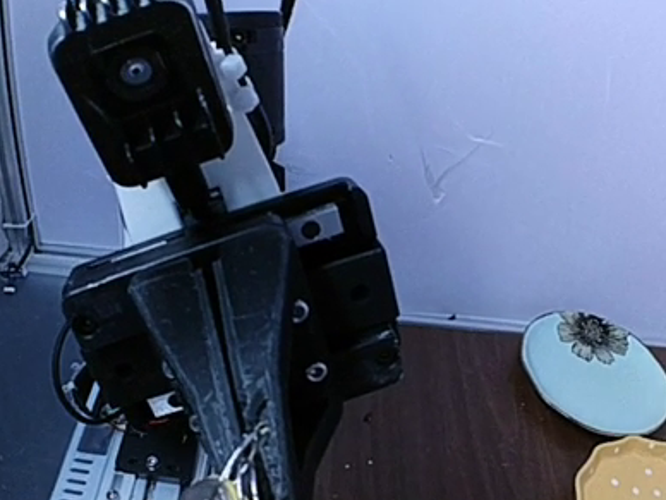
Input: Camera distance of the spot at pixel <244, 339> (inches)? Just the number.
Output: 5.2
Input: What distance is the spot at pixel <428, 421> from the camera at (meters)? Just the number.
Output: 0.557
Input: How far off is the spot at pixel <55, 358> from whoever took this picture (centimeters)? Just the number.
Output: 49.1
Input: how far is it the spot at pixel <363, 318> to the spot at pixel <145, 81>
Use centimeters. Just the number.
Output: 10.0
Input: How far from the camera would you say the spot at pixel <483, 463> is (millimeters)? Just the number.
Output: 521
